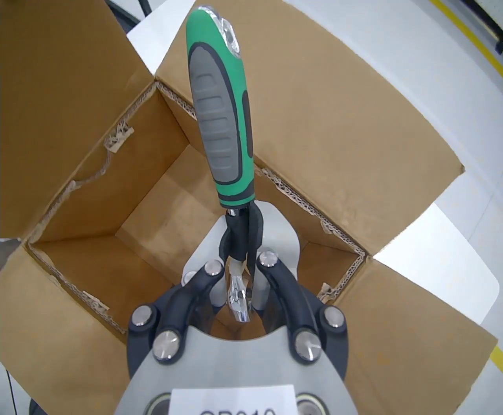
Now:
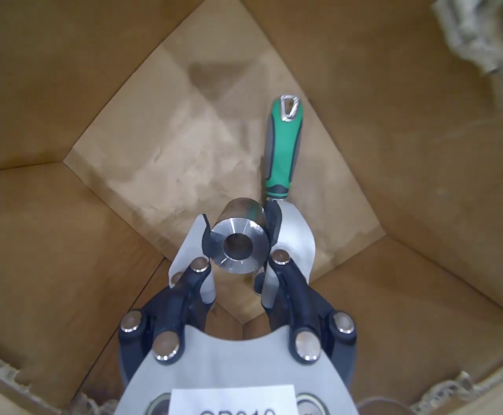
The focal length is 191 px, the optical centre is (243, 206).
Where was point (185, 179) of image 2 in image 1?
[183, 231]
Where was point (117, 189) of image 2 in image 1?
[145, 245]
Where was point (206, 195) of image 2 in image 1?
[196, 238]
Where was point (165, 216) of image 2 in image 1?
[173, 256]
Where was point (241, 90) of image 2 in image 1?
[206, 180]
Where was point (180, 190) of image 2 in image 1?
[181, 238]
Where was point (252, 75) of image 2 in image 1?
[210, 172]
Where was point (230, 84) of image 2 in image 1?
[201, 178]
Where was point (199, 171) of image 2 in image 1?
[190, 225]
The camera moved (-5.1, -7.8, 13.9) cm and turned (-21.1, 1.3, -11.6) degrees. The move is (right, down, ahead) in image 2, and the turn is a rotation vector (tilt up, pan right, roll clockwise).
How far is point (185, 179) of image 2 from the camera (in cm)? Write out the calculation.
Same point in image 1: (183, 231)
Lens distortion: small
Without the rotation = (183, 231) rotated by (21.1, -1.3, 11.6) degrees = (180, 146)
Parallax in y = 146 − 179 = -33 px
Pixels from centre = 146 − 206 = -60 px
Depth = (focal length × move down − pixels from centre × move ahead) ÷ parallax = (191 × (-7.8) − (-60) × 13.9) ÷ (-33) = (-1489.8 − (-834)) ÷ (-33) = -655.8 ÷ (-33) = 19.9 cm
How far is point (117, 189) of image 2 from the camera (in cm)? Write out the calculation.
Same point in image 1: (145, 245)
Lens distortion: small
Without the rotation = (145, 245) rotated by (21.1, -1.3, 11.6) degrees = (139, 153)
Parallax in y = 153 − 189 = -36 px
Pixels from centre = 153 − 206 = -53 px
Depth = (focal length × move down − pixels from centre × move ahead) ÷ parallax = (191 × (-7.8) − (-53) × 13.9) ÷ (-36) = (-1489.8 − (-736.7)) ÷ (-36) = -753.1 ÷ (-36) = 20.9 cm
